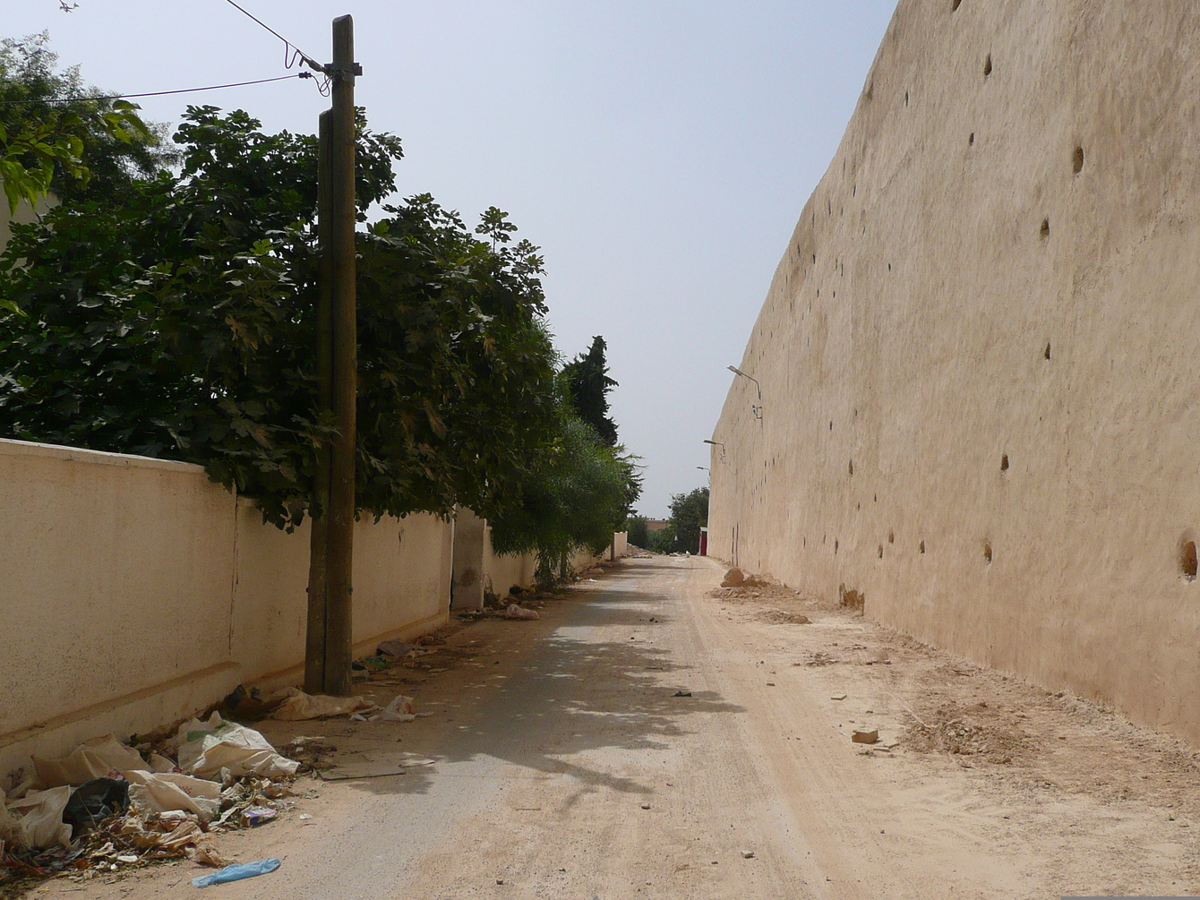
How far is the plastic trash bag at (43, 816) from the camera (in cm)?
430.9
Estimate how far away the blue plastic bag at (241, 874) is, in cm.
399.2
